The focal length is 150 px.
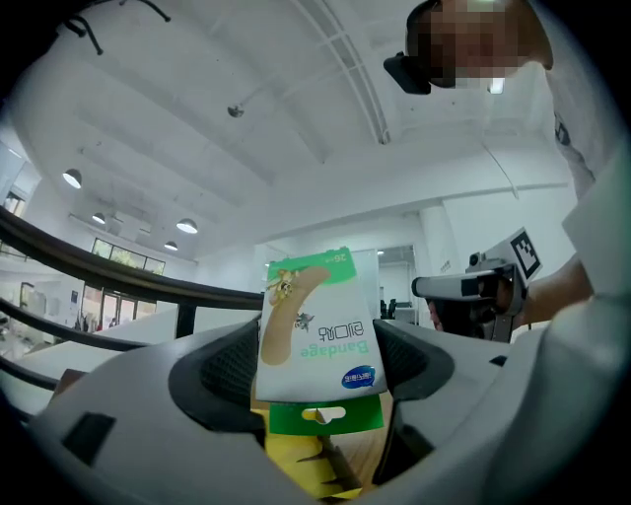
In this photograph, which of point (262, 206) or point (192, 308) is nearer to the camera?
point (192, 308)

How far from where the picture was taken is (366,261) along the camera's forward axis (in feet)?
14.170

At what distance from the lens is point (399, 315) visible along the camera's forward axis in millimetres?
6033

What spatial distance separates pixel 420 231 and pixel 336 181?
2.928 meters

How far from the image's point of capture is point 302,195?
3.366 meters

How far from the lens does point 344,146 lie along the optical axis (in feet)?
9.827

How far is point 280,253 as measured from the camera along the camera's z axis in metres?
4.995

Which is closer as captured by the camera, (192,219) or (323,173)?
(323,173)

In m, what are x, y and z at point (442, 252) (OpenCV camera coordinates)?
(2.313, 0.016, 2.280)

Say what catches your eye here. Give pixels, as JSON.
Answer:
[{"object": "box", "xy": [318, 321]}]

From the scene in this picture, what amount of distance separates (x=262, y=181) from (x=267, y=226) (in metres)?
1.496

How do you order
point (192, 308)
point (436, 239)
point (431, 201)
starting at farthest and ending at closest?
point (436, 239)
point (431, 201)
point (192, 308)

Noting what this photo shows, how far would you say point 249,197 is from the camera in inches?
186.01

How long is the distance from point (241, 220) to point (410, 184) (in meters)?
4.850

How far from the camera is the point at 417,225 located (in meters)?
3.935

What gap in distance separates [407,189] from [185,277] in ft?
33.971

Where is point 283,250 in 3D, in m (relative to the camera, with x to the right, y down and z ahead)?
(-1.136, -0.072, 5.088)

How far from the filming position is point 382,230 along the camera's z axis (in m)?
4.389
